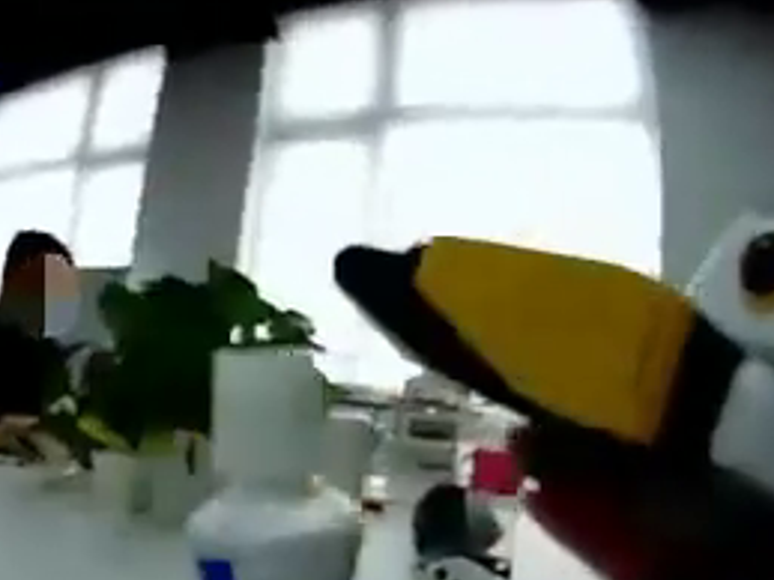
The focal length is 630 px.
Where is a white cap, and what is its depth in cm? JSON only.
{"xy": [267, 393], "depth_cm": 8.7}
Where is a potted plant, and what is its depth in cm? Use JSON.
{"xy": [135, 411], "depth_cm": 84.6}
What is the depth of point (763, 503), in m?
0.103
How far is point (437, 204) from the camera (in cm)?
244.5
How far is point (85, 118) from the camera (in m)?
3.330
